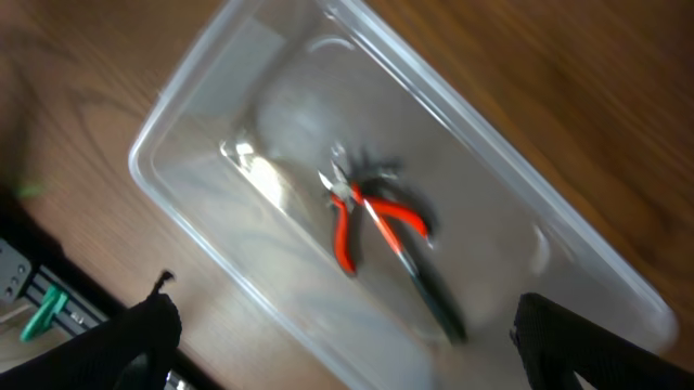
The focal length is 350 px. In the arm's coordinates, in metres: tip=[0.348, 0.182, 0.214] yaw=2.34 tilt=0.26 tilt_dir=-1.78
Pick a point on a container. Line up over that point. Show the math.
Container: pixel (301, 85)
Spot straight below the gripper: (382, 181)
Error right in the image ≈ -0.073 m
Error up in the image ≈ 0.082 m
Image right, in the arm's axes = (cos(yaw), sin(yaw)) = (cos(2.34), sin(2.34)) = (-0.696, 0.718)
Image up, in the arm's axes = (-sin(yaw), cos(yaw)) = (-0.718, -0.696)
Move = error right × image right + error up × image up = -0.073 × (-0.696, 0.718) + 0.082 × (-0.718, -0.696) = (-0.008, -0.109) m
Goal = tip + move = (0.348, 0.182) + (-0.008, -0.109) = (0.340, 0.073) m
Length of the move = √((-0.008)² + (-0.109)²) = 0.109 m
Lined up already (within 0.02 m)? 0.109 ≥ 0.02, so no
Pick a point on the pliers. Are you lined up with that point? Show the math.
Pliers: pixel (345, 193)
Spot straight below the gripper: (382, 181)
Error right in the image ≈ -0.031 m
Error up in the image ≈ -0.008 m
Image right, in the arm's axes = (cos(yaw), sin(yaw)) = (cos(2.34), sin(2.34)) = (-0.696, 0.718)
Image up, in the arm's axes = (-sin(yaw), cos(yaw)) = (-0.718, -0.696)
Move = error right × image right + error up × image up = -0.031 × (-0.696, 0.718) + (-0.008) × (-0.718, -0.696) = (0.027, -0.017) m
Goal = tip + move = (0.348, 0.182) + (0.027, -0.017) = (0.375, 0.165) m
Length of the move = √(0.027² + (-0.017)²) = 0.032 m
Lined up (within 0.02 m)? 0.032 ≥ 0.02, so no
